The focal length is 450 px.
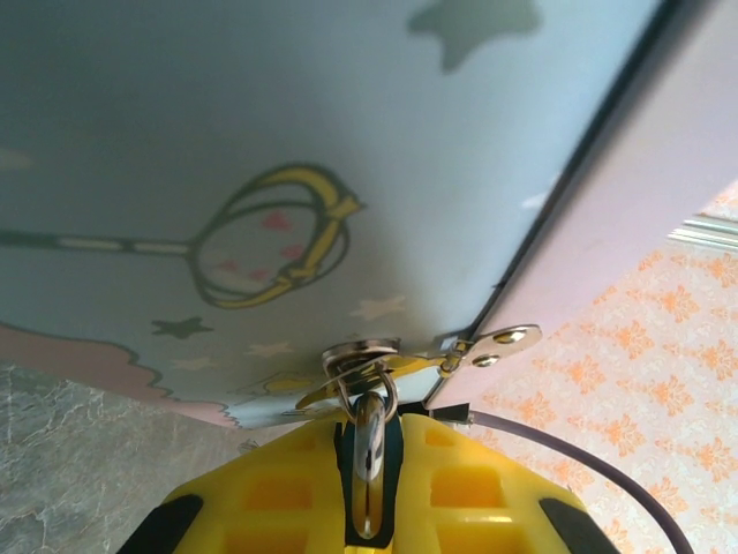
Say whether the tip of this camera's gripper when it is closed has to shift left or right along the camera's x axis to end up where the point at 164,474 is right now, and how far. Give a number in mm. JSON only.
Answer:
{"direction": "left", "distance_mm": 93}

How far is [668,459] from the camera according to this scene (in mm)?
634

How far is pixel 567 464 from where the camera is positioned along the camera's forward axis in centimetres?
64.3

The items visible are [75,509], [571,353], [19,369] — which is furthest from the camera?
[571,353]

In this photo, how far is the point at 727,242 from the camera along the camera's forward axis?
700 mm

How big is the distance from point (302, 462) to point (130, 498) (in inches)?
5.99

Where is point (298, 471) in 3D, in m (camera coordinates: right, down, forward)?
(-0.010, 0.030, 0.071)

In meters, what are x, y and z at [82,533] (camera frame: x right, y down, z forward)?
(-0.100, 0.091, 0.160)

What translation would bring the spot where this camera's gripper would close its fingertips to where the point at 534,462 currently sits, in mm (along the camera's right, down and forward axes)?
(244, 230, 554)

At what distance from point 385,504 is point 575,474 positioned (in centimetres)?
68.8

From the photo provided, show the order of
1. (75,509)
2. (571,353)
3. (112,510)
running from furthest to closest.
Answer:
(571,353) → (112,510) → (75,509)

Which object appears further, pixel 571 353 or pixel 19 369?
pixel 571 353

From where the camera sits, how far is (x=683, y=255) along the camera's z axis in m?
0.717

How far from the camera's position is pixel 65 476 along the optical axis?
0.145m

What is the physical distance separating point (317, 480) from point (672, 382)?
766mm

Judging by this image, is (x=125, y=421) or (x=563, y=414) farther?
(x=563, y=414)

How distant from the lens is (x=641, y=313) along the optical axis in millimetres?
699

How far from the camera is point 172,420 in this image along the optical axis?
0.666 feet

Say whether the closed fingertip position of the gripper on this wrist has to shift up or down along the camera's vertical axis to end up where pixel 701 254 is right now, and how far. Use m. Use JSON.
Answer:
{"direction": "up", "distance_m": 0.072}

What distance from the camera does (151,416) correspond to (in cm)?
18.5

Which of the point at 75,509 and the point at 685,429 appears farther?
the point at 685,429

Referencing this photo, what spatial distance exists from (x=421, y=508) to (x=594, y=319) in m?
0.734

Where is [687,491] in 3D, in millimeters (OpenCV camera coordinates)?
(447, 294, 620)

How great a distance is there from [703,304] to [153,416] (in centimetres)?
79.5

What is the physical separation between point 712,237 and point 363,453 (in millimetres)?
842

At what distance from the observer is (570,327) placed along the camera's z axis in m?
0.703

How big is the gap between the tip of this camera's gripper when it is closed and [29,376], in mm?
97
